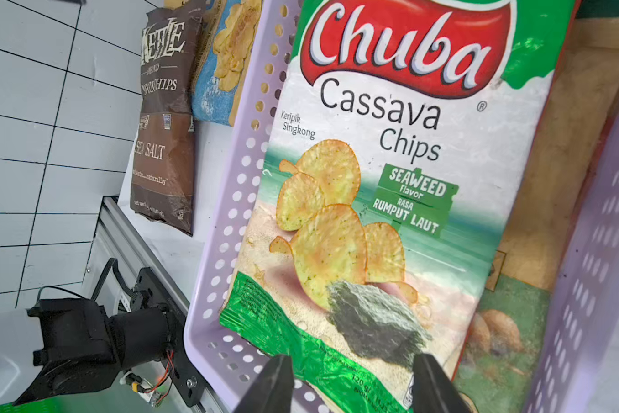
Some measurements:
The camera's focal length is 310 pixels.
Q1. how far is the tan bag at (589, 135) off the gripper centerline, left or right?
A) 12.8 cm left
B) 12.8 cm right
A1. B)

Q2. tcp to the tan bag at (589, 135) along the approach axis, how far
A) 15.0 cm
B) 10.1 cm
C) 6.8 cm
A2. B)

